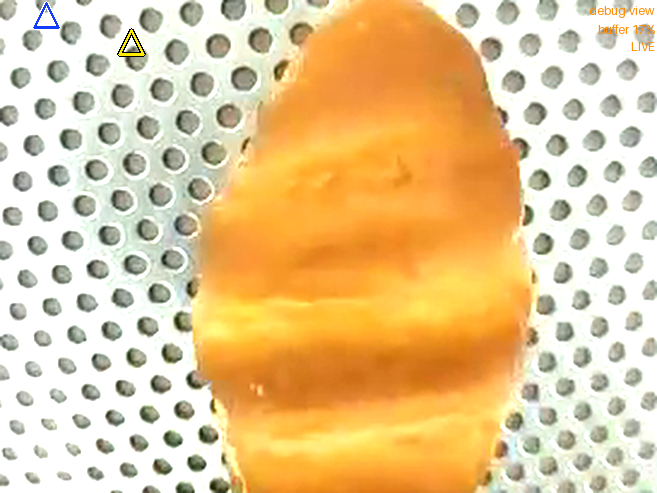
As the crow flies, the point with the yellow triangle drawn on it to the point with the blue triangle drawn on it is 0.018 m.
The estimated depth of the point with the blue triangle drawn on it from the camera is 0.163 m.
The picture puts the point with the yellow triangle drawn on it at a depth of 0.166 m.
